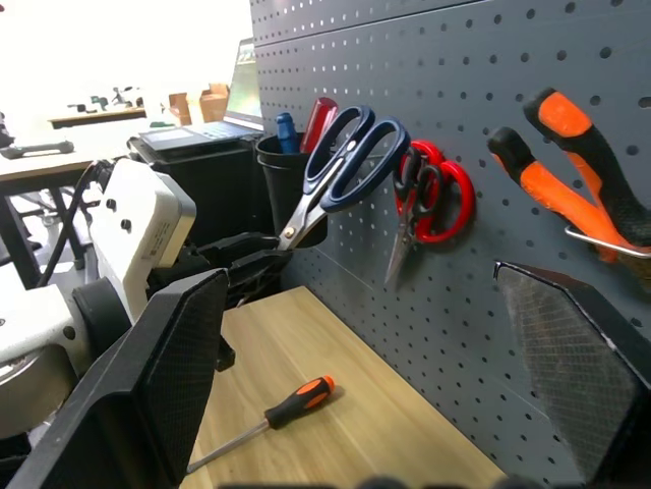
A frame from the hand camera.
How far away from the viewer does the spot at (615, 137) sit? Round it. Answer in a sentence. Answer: The spot at (615, 137) appears at a camera distance of 21 cm.
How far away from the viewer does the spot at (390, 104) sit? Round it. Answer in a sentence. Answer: The spot at (390, 104) appears at a camera distance of 37 cm.
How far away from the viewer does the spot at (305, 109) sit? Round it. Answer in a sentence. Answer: The spot at (305, 109) appears at a camera distance of 52 cm.
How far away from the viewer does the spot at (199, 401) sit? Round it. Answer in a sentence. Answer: The spot at (199, 401) appears at a camera distance of 8 cm.
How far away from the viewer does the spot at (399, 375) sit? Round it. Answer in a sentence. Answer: The spot at (399, 375) appears at a camera distance of 48 cm.
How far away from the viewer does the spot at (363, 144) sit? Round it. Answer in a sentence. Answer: The spot at (363, 144) appears at a camera distance of 27 cm.
